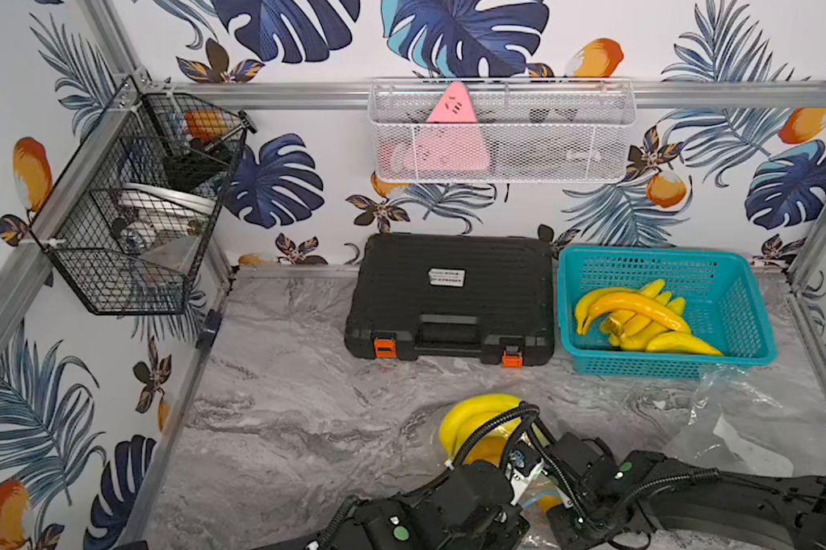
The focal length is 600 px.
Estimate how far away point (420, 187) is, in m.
1.133
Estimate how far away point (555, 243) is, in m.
1.237
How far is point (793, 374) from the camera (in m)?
1.082
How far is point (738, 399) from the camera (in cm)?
103.6
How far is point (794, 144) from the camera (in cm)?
105.2
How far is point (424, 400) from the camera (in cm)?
104.7
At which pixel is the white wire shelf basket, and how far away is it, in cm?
(563, 137), 96.0 cm
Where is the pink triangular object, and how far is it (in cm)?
(449, 142), 88.5 cm
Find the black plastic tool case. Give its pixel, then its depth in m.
(413, 298), 1.102 m
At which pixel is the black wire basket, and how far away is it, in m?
(162, 169), 0.949 m
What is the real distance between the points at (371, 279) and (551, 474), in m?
0.560
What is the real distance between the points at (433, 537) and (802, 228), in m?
1.002
